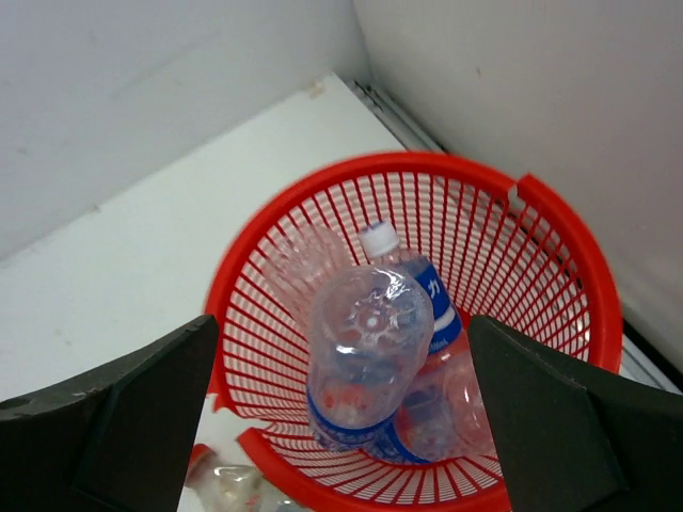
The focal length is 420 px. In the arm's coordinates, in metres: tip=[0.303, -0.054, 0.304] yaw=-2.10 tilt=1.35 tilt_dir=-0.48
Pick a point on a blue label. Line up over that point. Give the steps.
Blue label: pixel (446, 319)
Spot straight below the gripper: (396, 403)
Error right in the picture ≈ 0.042 m
Error up in the picture ≈ 0.069 m
Picture right, in the arm's axes = (cos(yaw), sin(yaw)) = (cos(-2.10), sin(-2.10)) = (-0.505, -0.863)
Picture up, in the arm's axes = (-sin(yaw), cos(yaw)) = (0.863, -0.505)
Move = error right * picture right + error up * picture up = 0.042 * (-0.505, -0.863) + 0.069 * (0.863, -0.505) = (0.038, -0.071) m
New position = tip + move = (0.303, -0.054) + (0.038, -0.071) = (0.341, -0.125) m
Distance to move = sqrt(0.038^2 + (-0.071)^2) = 0.081 m
Lined up before the move (within 0.02 m)? 0.081 >= 0.02, so no
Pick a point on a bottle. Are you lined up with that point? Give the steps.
Bottle: pixel (226, 488)
Spot straight below the gripper: (396, 403)
Error right in the picture ≈ -0.183 m
Error up in the picture ≈ -0.050 m
Picture right, in the arm's axes = (cos(yaw), sin(yaw)) = (cos(-2.10), sin(-2.10)) = (-0.505, -0.863)
Picture up, in the arm's axes = (-sin(yaw), cos(yaw)) = (0.863, -0.505)
Move = error right * picture right + error up * picture up = -0.183 * (-0.505, -0.863) + (-0.050) * (0.863, -0.505) = (0.049, 0.183) m
New position = tip + move = (0.303, -0.054) + (0.049, 0.183) = (0.352, 0.129) m
Distance to move = sqrt(0.049^2 + 0.183^2) = 0.189 m
Lined up (within 0.02 m)? 0.189 >= 0.02, so no
